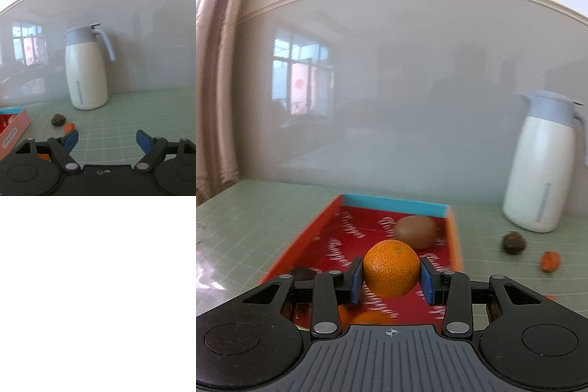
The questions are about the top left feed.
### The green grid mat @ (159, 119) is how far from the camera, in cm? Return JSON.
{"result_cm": 29.3}

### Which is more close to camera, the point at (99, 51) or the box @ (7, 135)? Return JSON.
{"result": "box @ (7, 135)"}

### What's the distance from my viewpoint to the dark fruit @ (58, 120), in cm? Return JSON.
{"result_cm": 32.4}

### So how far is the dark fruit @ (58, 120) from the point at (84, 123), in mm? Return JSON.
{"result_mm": 74}

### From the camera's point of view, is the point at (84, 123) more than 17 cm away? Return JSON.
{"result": true}

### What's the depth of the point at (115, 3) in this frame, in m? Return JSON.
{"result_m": 0.361}

